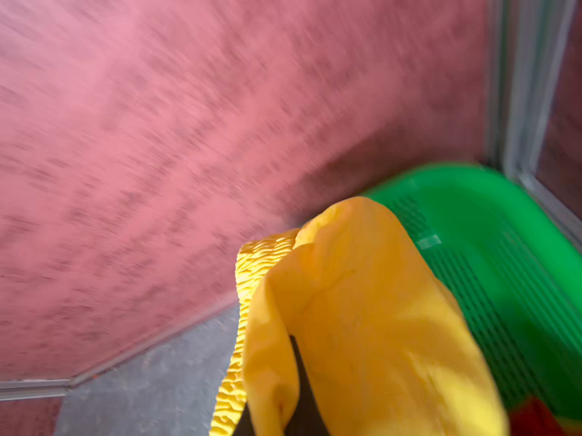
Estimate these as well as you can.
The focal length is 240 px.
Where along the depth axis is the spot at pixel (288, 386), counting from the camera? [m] 0.071
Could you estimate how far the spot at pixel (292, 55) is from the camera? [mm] 180
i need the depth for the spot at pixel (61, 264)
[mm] 293
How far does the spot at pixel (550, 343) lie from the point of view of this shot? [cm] 21.8
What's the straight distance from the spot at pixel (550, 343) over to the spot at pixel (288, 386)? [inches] 10.4
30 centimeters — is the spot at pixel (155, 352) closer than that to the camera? No.
